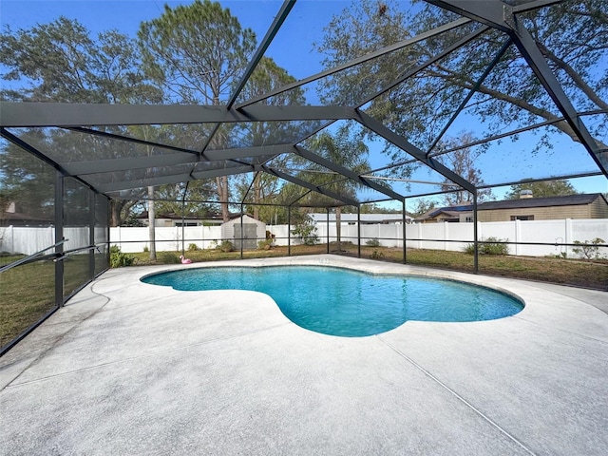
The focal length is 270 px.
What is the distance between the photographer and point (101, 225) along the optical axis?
7359mm

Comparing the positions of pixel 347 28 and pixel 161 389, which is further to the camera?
pixel 347 28

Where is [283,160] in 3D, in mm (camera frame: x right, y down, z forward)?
(-705, -2343, 9156)

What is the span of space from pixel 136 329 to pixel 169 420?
6.37 feet

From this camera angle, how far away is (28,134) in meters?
3.02

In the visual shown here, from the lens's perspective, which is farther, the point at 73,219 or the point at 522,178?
the point at 522,178

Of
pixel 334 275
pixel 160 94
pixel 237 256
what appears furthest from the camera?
pixel 237 256

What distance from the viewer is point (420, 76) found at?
4.84 m

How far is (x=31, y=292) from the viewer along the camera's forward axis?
4586 millimetres

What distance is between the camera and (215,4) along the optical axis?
18.9ft

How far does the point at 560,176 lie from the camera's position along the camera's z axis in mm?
5477

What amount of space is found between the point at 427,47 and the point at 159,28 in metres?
5.05

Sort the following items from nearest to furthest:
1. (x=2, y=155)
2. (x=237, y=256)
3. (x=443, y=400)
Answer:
1. (x=443, y=400)
2. (x=2, y=155)
3. (x=237, y=256)

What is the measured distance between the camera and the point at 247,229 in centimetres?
1393

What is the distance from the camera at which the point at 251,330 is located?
3072 millimetres

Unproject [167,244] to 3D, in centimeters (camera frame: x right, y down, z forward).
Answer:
(-713, 87, 1389)

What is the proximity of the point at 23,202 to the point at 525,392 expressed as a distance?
535cm

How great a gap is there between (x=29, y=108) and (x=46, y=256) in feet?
5.76

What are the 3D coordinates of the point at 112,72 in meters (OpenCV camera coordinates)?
(-2.46, -2.00, 3.41)

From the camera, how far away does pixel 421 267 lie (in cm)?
791

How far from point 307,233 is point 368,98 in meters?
11.7

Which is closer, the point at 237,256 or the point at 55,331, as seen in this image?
the point at 55,331

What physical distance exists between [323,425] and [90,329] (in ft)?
10.2
